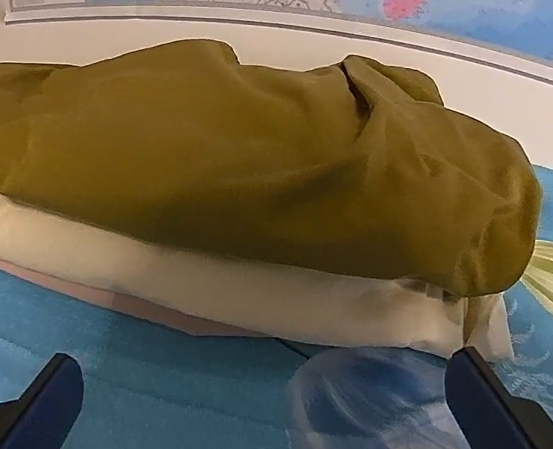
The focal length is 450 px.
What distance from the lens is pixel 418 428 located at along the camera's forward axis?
0.231 meters

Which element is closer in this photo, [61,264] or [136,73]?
[61,264]

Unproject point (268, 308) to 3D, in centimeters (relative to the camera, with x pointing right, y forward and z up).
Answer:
(-0.4, 24.3, -4.6)

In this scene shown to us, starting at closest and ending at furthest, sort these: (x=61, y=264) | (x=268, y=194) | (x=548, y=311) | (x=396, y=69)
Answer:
(x=268, y=194)
(x=61, y=264)
(x=548, y=311)
(x=396, y=69)

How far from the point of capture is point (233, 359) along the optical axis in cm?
25.7

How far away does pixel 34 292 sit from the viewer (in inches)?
10.84

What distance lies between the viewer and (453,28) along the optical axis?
370 mm

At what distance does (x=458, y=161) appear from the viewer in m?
0.248

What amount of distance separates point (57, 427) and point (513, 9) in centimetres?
44.3

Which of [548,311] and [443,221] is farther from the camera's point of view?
[548,311]

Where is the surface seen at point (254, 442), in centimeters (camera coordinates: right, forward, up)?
(-1.1, 21.3, -11.2)

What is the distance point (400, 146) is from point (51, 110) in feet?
0.772

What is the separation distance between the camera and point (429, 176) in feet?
0.721

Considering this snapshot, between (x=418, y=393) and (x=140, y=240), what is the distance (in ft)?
0.615

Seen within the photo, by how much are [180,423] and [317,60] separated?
35.3cm

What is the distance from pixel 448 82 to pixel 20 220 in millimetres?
388

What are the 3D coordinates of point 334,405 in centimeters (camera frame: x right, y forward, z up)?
(3.3, 23.9, -10.3)

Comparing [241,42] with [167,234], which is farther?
[241,42]

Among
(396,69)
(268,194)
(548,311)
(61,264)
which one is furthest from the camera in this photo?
(396,69)

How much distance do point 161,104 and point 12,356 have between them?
189mm

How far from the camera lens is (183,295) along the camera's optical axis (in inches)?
9.57

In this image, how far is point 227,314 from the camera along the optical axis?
0.804 ft

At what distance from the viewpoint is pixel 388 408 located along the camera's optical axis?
242 millimetres
